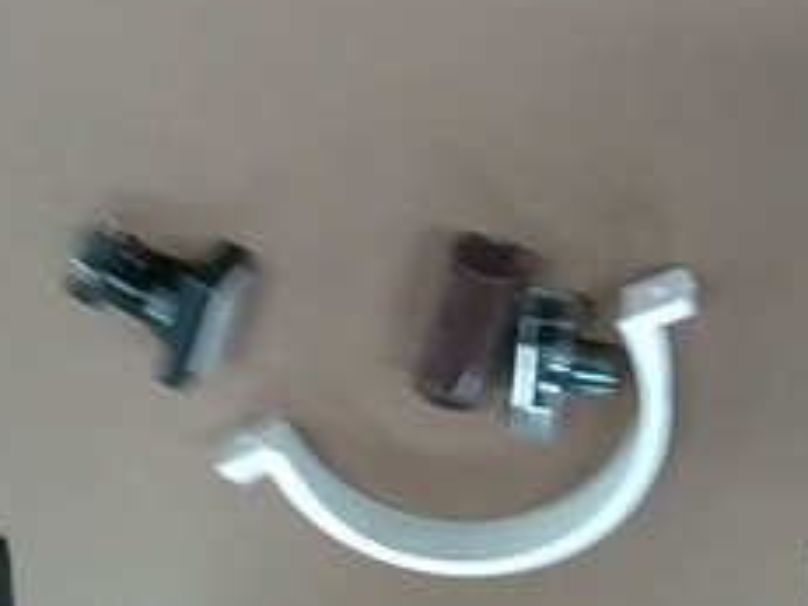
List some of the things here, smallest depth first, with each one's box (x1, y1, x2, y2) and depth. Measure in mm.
1. dark brown cylinder: [413, 235, 539, 410], 492 mm
2. black metal bolt: [66, 224, 259, 389], 501 mm
3. black metal bolt: [511, 287, 623, 441], 509 mm
4. white curved plastic handle: [217, 270, 696, 578], 532 mm

